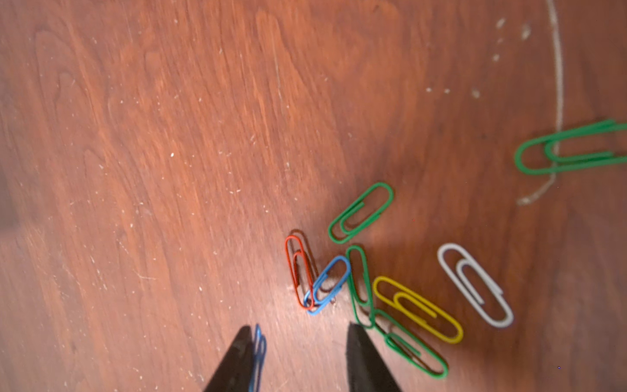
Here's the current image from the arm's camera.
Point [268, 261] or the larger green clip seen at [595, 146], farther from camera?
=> point [268, 261]
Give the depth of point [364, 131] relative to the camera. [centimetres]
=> approx. 9.3 cm
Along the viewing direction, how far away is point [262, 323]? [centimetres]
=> approx. 13.1 cm
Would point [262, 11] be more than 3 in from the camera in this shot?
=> yes
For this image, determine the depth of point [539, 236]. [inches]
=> approx. 3.2 in
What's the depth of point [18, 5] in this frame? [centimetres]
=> approx. 16.3 cm
